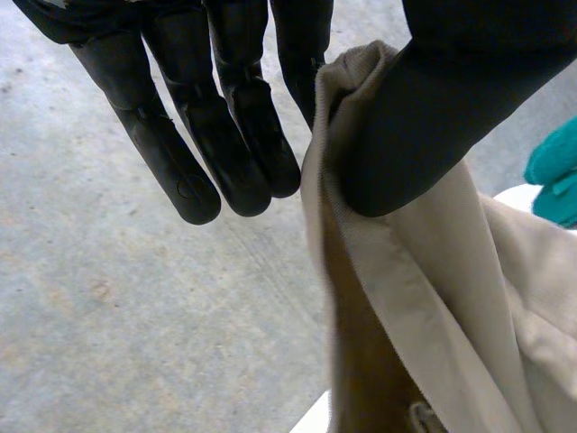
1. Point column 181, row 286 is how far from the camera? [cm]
62
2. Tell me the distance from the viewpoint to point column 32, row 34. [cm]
63
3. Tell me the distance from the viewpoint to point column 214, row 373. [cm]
61
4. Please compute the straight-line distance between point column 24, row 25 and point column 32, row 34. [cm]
2
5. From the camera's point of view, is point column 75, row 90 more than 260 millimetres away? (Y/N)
Y.
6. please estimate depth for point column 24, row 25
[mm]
628
